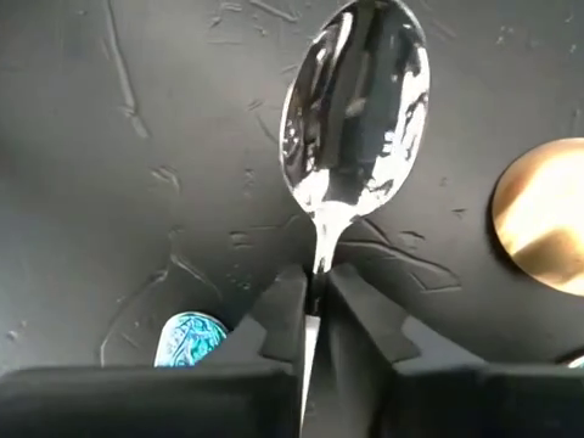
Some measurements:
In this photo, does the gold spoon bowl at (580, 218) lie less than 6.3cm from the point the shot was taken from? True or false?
False.
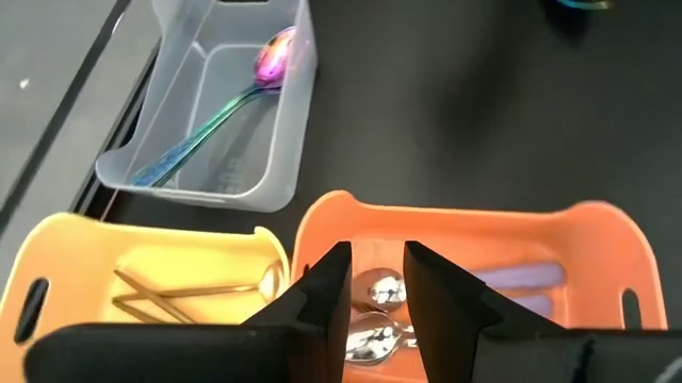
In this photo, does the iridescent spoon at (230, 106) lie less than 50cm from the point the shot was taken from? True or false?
True.
